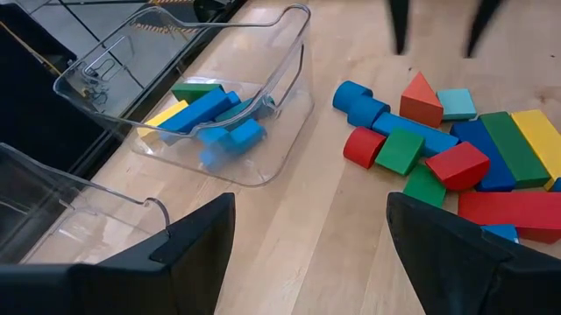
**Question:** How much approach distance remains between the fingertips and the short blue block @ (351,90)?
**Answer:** The short blue block @ (351,90): 22.1 cm.

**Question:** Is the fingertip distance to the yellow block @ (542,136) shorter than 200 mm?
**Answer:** no

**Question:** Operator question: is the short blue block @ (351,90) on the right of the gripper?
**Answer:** yes

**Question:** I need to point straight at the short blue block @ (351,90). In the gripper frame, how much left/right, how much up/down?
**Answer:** It's 6.4 cm to the right and 2.2 cm up.

